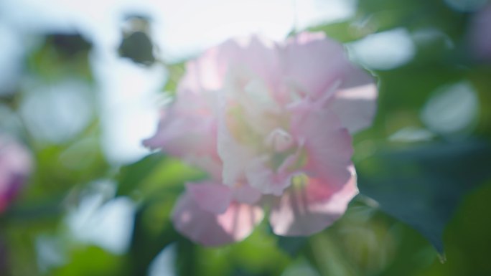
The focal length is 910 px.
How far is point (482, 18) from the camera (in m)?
0.503
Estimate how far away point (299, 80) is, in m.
0.393
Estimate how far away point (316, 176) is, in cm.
38.3
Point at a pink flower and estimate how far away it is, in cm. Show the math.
Location: (266, 136)
Edges: (184, 233), (342, 46)
Size in the image = sqrt((342 - 184)^2 + (233 - 46)^2) = 245 px
Physical size ≈ 10.5 cm
Depth = focal length * physical size / size in the image = 910 * 10.5 / 245 = 39.0 cm
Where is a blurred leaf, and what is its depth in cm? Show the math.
Location: (156, 176)
Edges: (118, 180), (203, 172)
Size in the image = sqrt((203 - 118)^2 + (180 - 172)^2) = 85 px
Physical size ≈ 4.2 cm
Depth = focal length * physical size / size in the image = 910 * 4.2 / 85 = 45.0 cm
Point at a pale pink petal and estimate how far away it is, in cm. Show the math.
Location: (214, 222)
Edges: (172, 219), (258, 224)
Size in the image = sqrt((258 - 172)^2 + (224 - 219)^2) = 86 px
Physical size ≈ 3.7 cm
Depth = focal length * physical size / size in the image = 910 * 3.7 / 86 = 39.2 cm
